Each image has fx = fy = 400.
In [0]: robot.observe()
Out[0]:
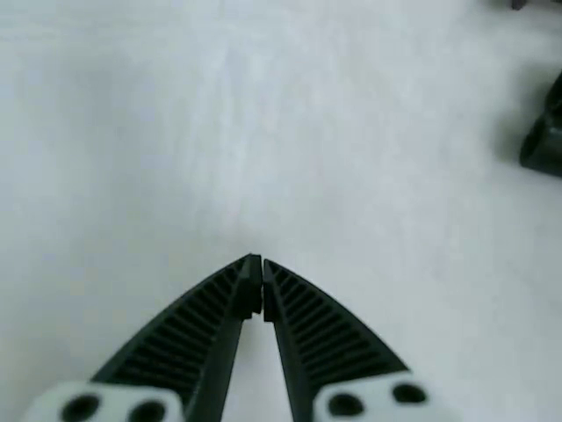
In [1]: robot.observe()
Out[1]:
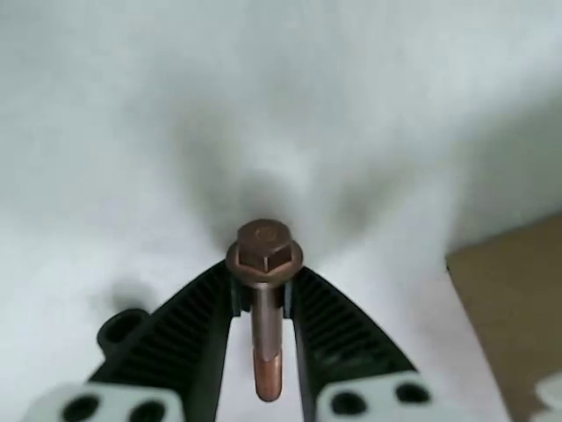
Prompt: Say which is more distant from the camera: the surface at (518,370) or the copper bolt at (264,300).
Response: the copper bolt at (264,300)

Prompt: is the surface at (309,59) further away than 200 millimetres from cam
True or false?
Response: false

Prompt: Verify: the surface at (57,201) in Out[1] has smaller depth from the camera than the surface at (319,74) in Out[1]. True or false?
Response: false

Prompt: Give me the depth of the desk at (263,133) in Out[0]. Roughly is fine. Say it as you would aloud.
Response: one hundred forty-nine millimetres

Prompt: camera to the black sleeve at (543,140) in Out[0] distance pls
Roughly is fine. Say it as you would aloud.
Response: one hundred seventeen millimetres

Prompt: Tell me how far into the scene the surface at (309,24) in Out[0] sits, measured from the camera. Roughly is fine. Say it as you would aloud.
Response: one hundred forty-nine millimetres

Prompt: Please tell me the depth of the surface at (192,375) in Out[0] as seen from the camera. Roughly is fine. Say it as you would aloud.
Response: eighty-three millimetres

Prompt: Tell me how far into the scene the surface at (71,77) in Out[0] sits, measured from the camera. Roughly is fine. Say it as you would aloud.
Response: one hundred sixty-six millimetres

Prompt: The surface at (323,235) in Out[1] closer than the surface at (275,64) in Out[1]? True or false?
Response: false

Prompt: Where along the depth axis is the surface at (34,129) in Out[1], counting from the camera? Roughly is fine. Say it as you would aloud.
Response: one hundred eleven millimetres

